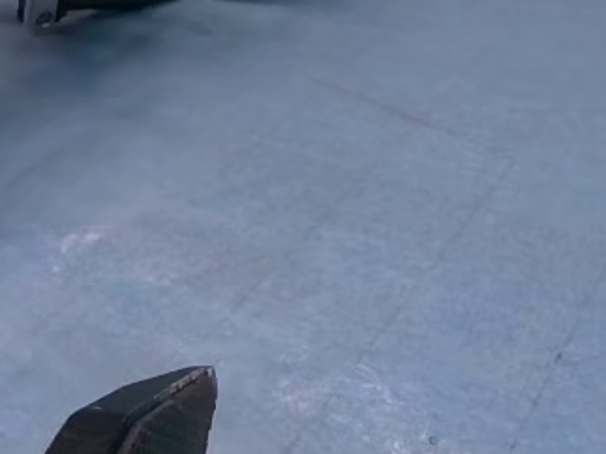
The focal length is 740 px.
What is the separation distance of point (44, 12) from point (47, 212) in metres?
0.12

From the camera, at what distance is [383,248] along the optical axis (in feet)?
0.63

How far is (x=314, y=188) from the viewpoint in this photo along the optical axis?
21.8 cm

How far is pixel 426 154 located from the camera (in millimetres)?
224

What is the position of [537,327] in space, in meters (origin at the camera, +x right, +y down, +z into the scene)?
(0.053, 0.023, 0.163)

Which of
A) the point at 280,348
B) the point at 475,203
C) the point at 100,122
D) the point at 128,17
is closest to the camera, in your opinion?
the point at 280,348

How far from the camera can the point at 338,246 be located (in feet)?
0.64

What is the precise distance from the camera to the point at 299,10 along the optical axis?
32.2 cm

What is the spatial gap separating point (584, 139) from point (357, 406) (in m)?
0.12

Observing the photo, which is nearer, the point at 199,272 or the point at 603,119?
the point at 199,272

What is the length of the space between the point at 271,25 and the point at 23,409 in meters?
0.20

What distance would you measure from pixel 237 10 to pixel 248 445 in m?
0.22

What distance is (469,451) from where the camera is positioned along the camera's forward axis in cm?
14.0

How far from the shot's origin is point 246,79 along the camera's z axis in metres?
0.28

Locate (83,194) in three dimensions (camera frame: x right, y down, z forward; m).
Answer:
(-0.063, -0.009, 0.225)

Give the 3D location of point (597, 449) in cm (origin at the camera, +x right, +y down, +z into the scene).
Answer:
(5.7, 4.3, 13.6)

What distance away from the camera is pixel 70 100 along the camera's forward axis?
271mm

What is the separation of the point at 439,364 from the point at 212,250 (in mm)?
71

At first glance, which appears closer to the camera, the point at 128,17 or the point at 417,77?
the point at 417,77

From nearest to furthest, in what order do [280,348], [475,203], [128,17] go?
[280,348] < [475,203] < [128,17]

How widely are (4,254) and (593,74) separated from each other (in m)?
0.20

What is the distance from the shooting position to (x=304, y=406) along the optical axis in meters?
0.15

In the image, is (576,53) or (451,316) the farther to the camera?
(576,53)
